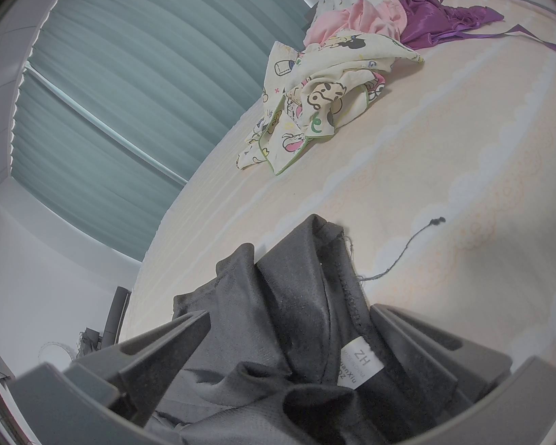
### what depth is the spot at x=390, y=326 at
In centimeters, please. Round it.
6 cm

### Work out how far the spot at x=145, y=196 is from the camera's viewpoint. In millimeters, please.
1536 mm

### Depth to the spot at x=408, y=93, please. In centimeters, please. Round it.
12 cm

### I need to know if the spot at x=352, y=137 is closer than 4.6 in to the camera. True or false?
false

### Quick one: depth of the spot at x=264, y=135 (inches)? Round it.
10 in

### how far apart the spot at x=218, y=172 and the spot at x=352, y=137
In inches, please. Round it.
17 in

